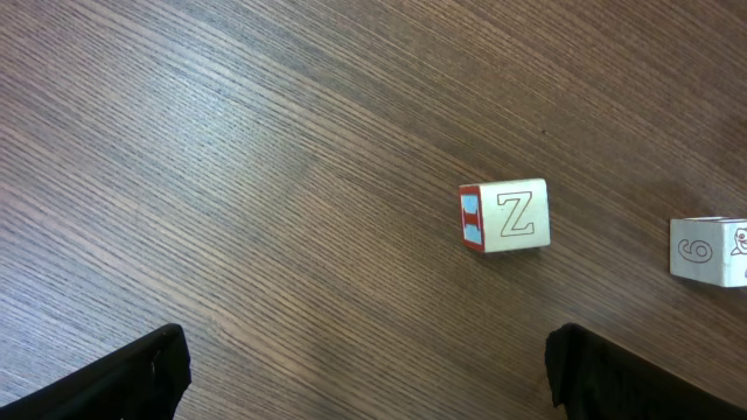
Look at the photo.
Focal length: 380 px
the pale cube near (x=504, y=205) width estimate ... 3.8 centimeters
